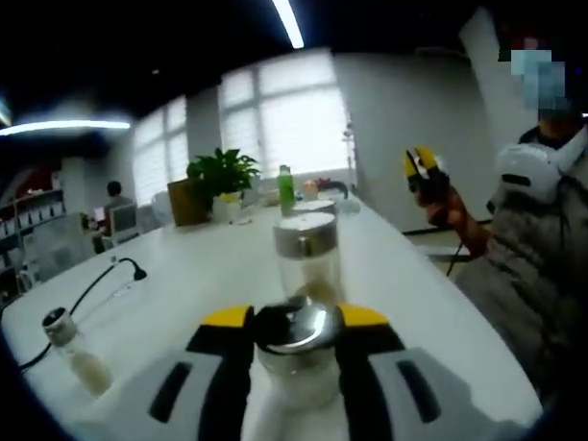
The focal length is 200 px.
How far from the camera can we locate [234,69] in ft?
7.543

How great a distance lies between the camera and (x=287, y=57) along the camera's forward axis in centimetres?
211.3

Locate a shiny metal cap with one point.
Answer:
(292,348)

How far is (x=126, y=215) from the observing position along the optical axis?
5.615 feet

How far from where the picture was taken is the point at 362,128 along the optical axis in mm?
2156

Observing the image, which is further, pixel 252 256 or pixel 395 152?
pixel 395 152

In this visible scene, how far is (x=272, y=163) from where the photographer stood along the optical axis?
100.20 inches

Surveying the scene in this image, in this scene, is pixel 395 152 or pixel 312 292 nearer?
pixel 312 292

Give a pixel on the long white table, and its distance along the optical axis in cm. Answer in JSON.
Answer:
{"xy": [405, 279], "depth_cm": 25.4}

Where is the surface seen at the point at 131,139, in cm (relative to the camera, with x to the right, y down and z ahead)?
(-349.7, -171.6, 298.7)

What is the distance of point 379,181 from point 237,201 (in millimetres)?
1897

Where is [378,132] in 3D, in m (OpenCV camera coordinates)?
(1.020, -1.072, 2.123)

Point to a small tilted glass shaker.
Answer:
[74,351]

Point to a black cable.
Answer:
[84, 293]

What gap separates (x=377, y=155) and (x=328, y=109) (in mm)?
837

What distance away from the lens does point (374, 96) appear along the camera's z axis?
2.017 metres

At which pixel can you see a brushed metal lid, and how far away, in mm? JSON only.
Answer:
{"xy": [307, 255], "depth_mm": 152}

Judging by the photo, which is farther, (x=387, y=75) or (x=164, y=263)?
(x=387, y=75)

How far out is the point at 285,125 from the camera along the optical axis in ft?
7.833

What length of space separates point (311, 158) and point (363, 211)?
1.839 meters

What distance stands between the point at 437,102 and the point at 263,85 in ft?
7.843

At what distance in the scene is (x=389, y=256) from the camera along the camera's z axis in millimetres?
341
